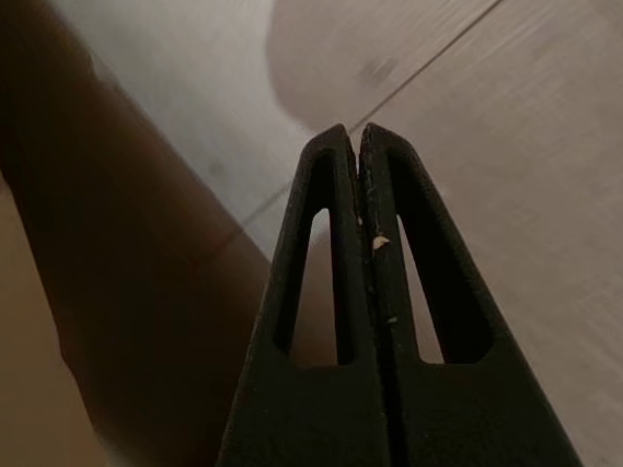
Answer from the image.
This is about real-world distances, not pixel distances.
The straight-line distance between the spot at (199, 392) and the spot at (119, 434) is 0.105 m.
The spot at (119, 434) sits 0.417 m from the camera.
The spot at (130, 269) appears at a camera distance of 0.318 m.
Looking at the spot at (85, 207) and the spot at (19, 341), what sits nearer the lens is the spot at (19, 341).
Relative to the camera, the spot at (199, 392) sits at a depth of 0.340 m.
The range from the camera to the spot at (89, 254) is 0.332 m.
